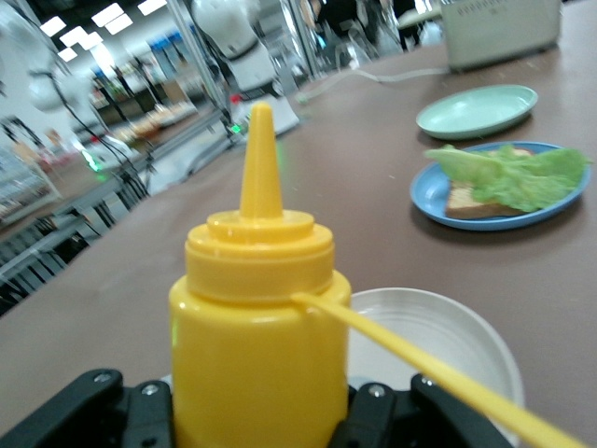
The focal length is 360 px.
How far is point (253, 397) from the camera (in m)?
0.09
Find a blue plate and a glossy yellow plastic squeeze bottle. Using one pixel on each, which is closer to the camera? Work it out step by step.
Blue plate: at (430, 187), depth ≈ 51.0 cm
Glossy yellow plastic squeeze bottle: at (259, 358), depth ≈ 8.4 cm
Depths: 8.4 < 51.0
Closer to the camera: glossy yellow plastic squeeze bottle
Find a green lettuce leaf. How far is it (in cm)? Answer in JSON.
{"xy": [523, 182], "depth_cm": 40.5}
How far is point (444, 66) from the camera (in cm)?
105.2
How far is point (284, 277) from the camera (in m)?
0.09
